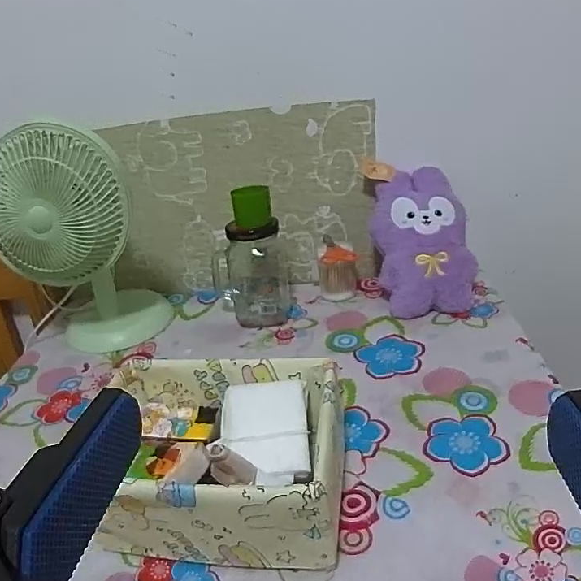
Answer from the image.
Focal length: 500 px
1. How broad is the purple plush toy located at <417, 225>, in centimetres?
11.8
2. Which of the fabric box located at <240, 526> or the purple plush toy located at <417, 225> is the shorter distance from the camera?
fabric box
